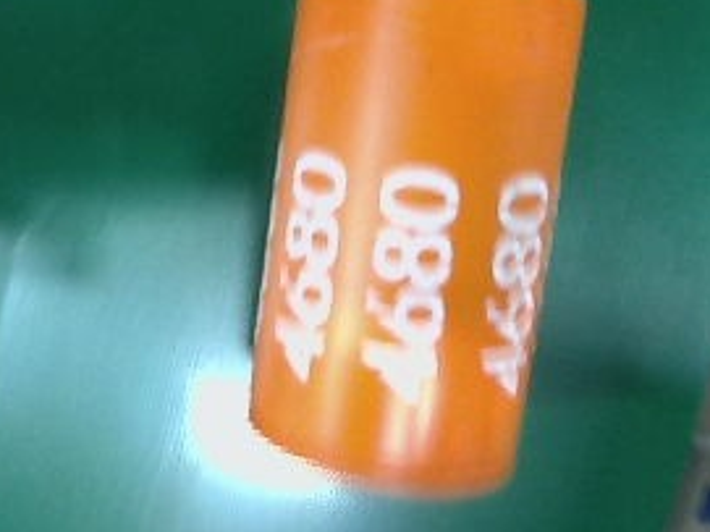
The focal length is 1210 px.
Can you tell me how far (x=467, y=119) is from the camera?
17.4cm

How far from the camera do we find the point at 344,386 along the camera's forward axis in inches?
7.13

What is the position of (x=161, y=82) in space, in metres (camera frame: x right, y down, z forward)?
(-0.035, -0.033, 0.216)

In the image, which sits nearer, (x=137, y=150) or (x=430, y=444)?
(x=430, y=444)

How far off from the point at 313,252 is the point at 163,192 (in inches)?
1.93

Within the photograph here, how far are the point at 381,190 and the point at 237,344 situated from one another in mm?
63

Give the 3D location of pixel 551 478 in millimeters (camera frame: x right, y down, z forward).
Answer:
(36, 39, 236)

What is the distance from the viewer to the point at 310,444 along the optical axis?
18.5 cm

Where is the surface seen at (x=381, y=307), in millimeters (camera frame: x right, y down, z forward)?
(4, 6, 178)

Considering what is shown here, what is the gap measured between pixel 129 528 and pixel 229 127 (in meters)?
0.079

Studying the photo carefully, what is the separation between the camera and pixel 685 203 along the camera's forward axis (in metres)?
0.225

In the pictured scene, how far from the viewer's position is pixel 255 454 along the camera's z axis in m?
0.232

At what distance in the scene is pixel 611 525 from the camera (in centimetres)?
23.8

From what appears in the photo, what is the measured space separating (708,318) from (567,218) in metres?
0.032

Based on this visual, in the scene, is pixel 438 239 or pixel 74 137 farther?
pixel 74 137

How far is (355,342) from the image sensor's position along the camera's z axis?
0.590 ft

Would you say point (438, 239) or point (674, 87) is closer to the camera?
point (438, 239)

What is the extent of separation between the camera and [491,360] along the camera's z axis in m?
0.183

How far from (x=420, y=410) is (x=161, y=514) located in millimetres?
75

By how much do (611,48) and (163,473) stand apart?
0.114 metres

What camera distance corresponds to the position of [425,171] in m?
0.174
